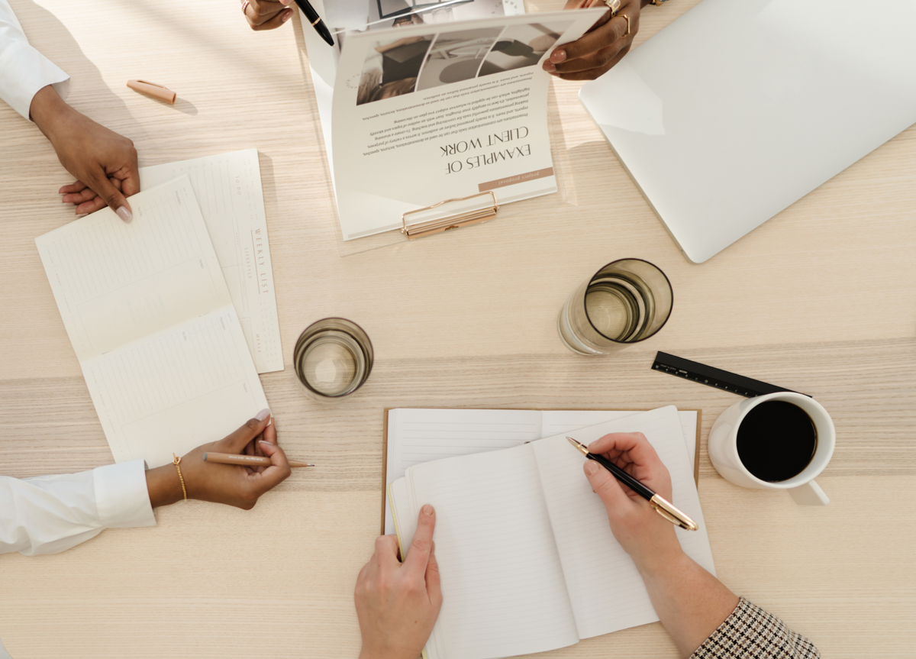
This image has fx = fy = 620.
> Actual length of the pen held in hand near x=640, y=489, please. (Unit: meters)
approx. 0.132 m
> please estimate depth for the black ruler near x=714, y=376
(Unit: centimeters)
approx. 56.9 cm
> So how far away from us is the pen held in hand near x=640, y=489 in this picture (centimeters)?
approx. 52.1 cm
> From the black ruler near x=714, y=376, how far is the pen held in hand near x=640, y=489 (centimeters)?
approx. 13.2 cm
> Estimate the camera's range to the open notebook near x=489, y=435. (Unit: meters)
approx. 0.564 m
